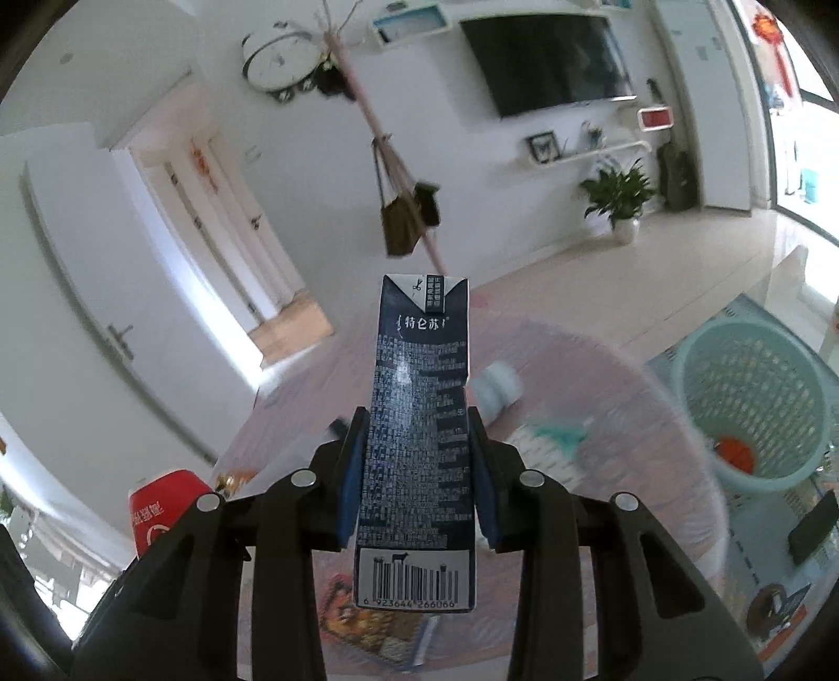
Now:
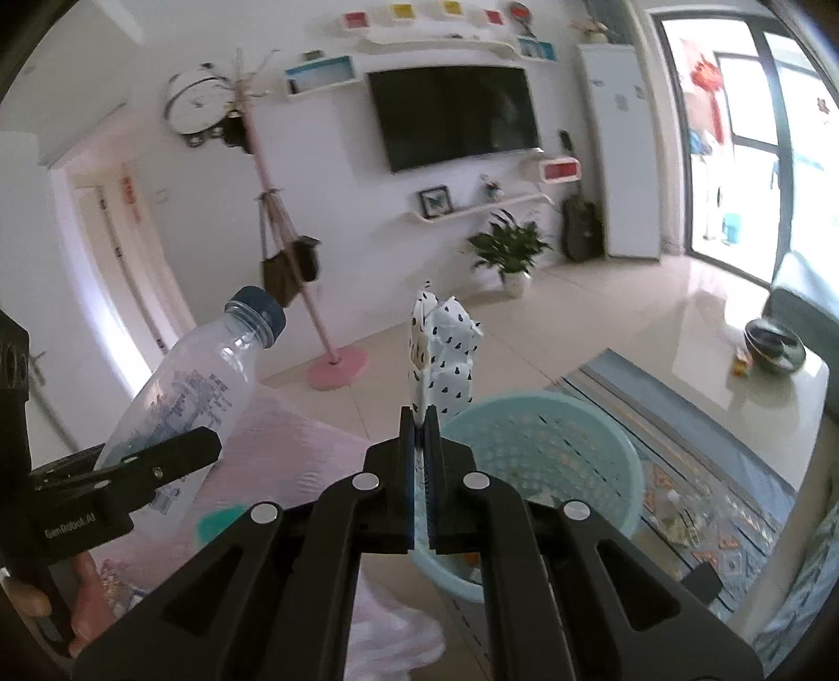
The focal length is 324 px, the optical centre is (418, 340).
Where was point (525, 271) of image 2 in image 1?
[635, 218]
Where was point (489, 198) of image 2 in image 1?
[593, 144]
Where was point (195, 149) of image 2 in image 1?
[285, 103]
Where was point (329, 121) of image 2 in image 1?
[428, 69]
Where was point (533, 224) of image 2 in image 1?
[637, 170]
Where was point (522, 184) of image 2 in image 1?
[620, 131]
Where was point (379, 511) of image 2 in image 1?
on the gripper
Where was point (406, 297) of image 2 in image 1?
[522, 243]
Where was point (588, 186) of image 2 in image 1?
[679, 135]
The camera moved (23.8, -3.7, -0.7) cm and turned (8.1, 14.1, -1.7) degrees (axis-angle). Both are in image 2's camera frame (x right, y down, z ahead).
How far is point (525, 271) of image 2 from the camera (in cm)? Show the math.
Match in image 1: (635, 218)
Lens distortion: too large to triangulate
Depth by eye ≈ 186.4 cm
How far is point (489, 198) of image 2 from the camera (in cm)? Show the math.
Match in image 1: (593, 144)
Lens distortion: too large to triangulate
Depth by eye ≈ 185.8 cm
